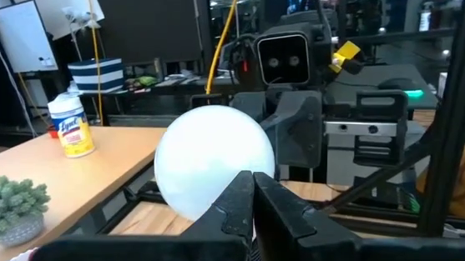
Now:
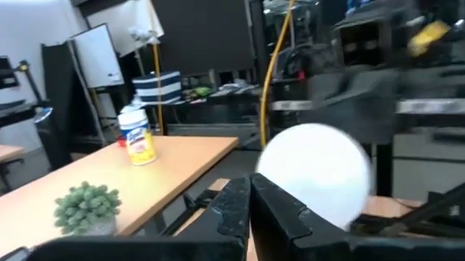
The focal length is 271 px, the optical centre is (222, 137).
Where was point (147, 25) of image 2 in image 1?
[84, 6]
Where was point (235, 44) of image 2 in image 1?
[182, 34]
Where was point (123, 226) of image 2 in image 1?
[53, 225]
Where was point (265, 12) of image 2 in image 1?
[211, 2]
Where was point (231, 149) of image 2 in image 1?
hidden
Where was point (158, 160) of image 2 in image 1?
[96, 152]
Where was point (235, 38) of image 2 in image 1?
[181, 28]
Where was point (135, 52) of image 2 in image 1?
[71, 36]
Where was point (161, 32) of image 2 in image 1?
[101, 16]
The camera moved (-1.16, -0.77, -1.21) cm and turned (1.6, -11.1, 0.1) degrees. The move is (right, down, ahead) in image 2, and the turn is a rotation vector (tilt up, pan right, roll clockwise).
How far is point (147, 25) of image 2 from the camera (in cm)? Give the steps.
In image 1: (84, 6)
Lens distortion: small
Without the rotation = (84, 6) rotated by (-1.6, 11.1, -0.1) degrees = (146, 25)
Disparity in x = 146 - 147 = -1 px, too small to triangulate
Estimated depth ≈ 372.5 cm
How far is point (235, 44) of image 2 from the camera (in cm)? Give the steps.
In image 1: (182, 34)
Lens distortion: small
Without the rotation = (182, 34) rotated by (-1.6, 11.1, -0.1) degrees = (235, 44)
Disparity in x = 235 - 235 = 0 px, too small to triangulate
Estimated depth ≈ 332.0 cm
